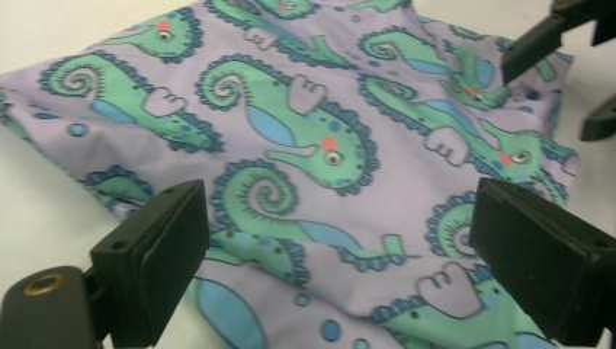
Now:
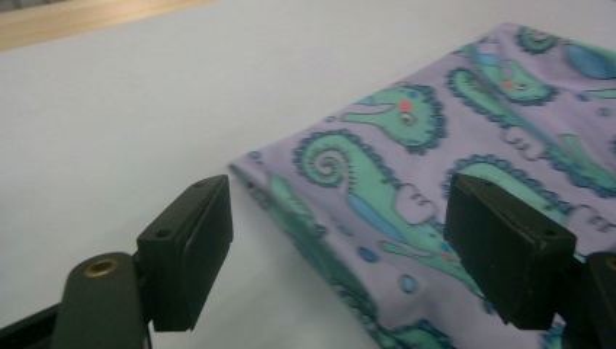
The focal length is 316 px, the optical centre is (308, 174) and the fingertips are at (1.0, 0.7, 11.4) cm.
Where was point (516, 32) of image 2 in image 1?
out of view
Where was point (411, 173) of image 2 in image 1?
[165, 79]
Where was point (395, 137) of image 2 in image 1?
[152, 52]
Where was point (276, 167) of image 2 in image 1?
[17, 86]
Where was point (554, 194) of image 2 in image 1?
[280, 72]
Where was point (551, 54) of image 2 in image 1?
out of view
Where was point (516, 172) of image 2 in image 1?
[255, 62]
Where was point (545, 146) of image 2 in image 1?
[277, 37]
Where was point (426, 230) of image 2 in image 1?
[171, 119]
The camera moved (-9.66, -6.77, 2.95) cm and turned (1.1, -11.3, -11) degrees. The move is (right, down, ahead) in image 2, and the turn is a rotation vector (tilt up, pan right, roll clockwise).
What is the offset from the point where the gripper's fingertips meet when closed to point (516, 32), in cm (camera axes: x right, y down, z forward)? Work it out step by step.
Match in image 1: out of view, so can't triangulate
Depth ≈ 26.9 cm
Right of the camera ≈ 17.9 cm
Down from the camera ≈ -12.2 cm
From the fingertips = (right, down, depth) − fingertips = (17.9, -12.2, 26.9) − (1.0, 0.7, 11.4) = (16.9, -12.9, 15.5) cm
Between the fingers? no
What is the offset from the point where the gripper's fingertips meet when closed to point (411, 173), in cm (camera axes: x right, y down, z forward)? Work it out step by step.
Match in image 1: (165, 79)
Lens distortion: small
With the camera's turn undone = (165, 79) rotated by (-1.1, 11.3, 11) degrees = (253, 73)
Shift in x = 253 − 411 = -158 px
Pixels from centre = 253 − 308 = -55 px
Depth = (focal length × move right − pixels from centre × move ahead) ÷ shift = (316 × (-9.66) − (-55) × 2.95) ÷ (-158) = (-3052.56 − (-162.25)) ÷ (-158) = -2890.31 ÷ (-158) = 18.3 cm
Right of the camera = (x − centre x) × depth ÷ focal length = (411 − 308) × 18.3 ÷ 316 = 6.0 cm
Down from the camera = (y − centre y) × depth ÷ focal length = (173 − 174) × 18.3 ÷ 316 = -0.1 cm
From the fingertips = (right, down, depth) − fingertips = (6.0, -0.1, 18.3) − (1.0, 0.7, 11.4) = (5.0, -0.8, 6.9) cm
Between the fingers? no
